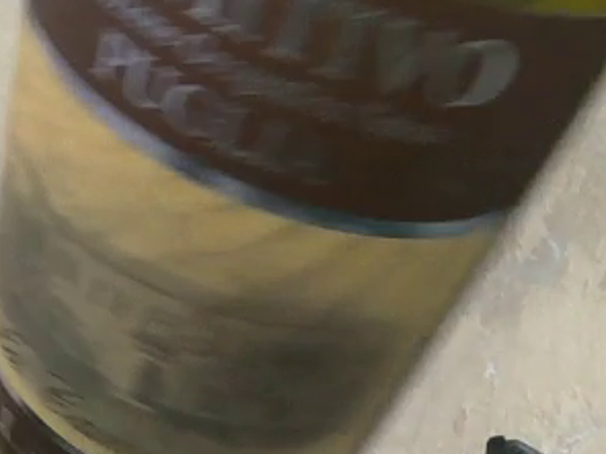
Question: Camera distance of point [298, 192]?
Answer: 3.7 inches

Question: Give me the depth of point [231, 354].
Answer: 4.4 inches

Question: Estimate how far from the lens point [27, 440] is.
Answer: 5.5 inches

